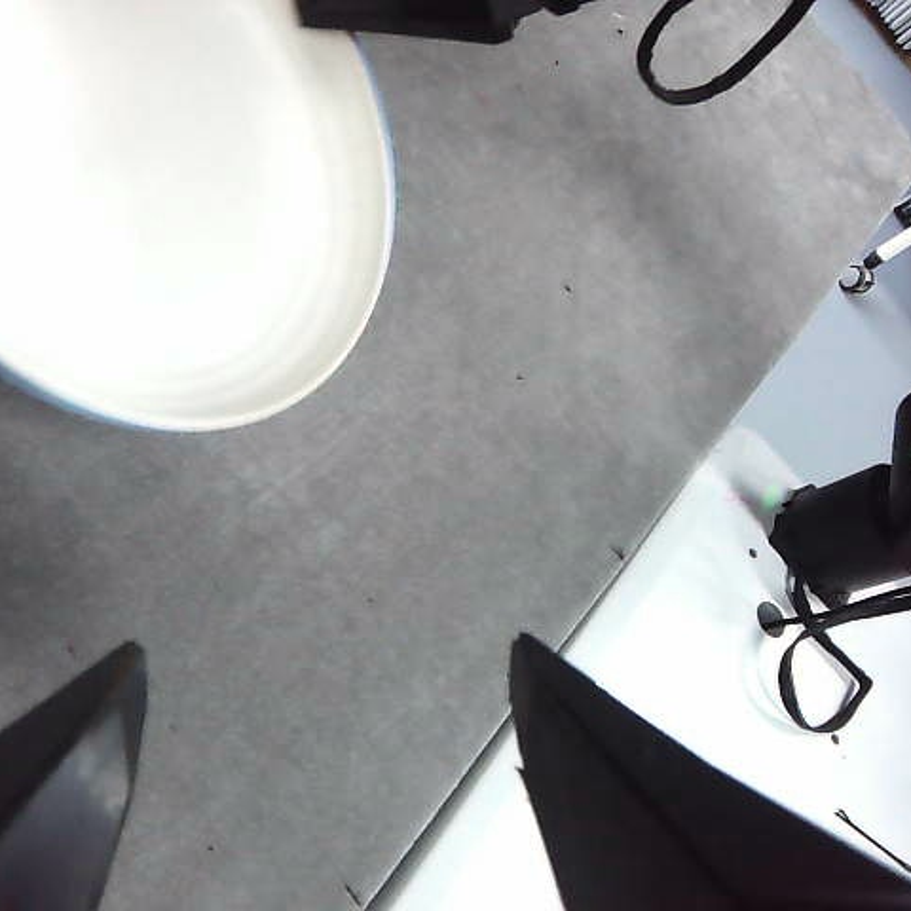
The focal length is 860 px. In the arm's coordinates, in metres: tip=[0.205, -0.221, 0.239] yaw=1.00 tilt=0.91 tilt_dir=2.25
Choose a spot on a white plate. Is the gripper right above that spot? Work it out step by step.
White plate: at (133, 194)
Going straight down, the gripper lands at: (99, 815)
Gap right in the picture ≈ -0.026 m (measured parallel to the ground, though from here the point appears right of the landing spot)
Gap up in the picture ≈ 0.203 m
Picture right, in the arm's axes = (cos(yaw), sin(yaw)) = (cos(1.00), sin(1.00)) = (0.540, 0.841)
Picture up, in the arm's axes = (-sin(yaw), cos(yaw)) = (-0.841, 0.540)
Move = gap right · picture right + gap up · picture up = -0.026 · (0.540, 0.841) + 0.203 · (-0.841, 0.540) = (-0.185, 0.088) m
Target = tip + move = (0.205, -0.221) + (-0.185, 0.088) = (0.020, -0.133) m
Distance to move = √((-0.185)² + 0.088²) = 0.205 m
Lined up (within 0.02 m)? 0.205 ≥ 0.02, so no
